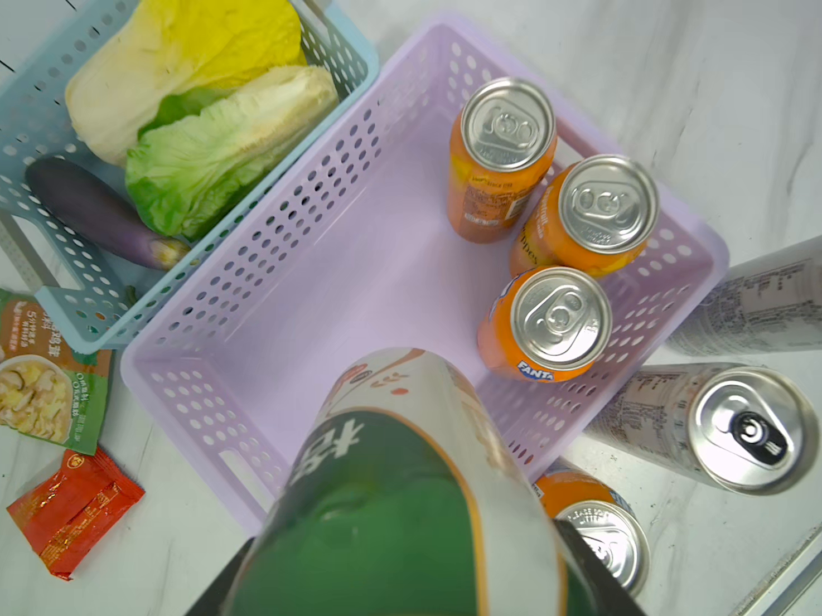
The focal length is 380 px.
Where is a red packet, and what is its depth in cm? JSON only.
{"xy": [68, 512], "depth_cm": 32.0}
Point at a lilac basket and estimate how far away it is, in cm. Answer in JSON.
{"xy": [343, 272], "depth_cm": 32.9}
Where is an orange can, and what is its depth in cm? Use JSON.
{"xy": [503, 137], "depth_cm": 21.7}
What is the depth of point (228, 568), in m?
0.07
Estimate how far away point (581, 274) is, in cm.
20.5
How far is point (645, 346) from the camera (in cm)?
23.3
